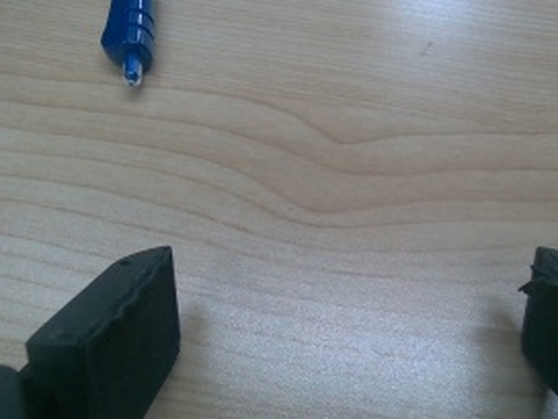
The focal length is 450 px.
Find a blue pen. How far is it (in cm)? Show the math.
Position in the image: (128, 35)
Endpoints: (101, 43), (152, 43)
Size in the image = 152 - 101 = 51 px
Real size: about 1.6 cm
Depth = focal length * real size / size in the image = 450 * 1.6 / 51 = 14.1 cm
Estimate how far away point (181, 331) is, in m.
0.105
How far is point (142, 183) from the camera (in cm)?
12.5
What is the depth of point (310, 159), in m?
0.129
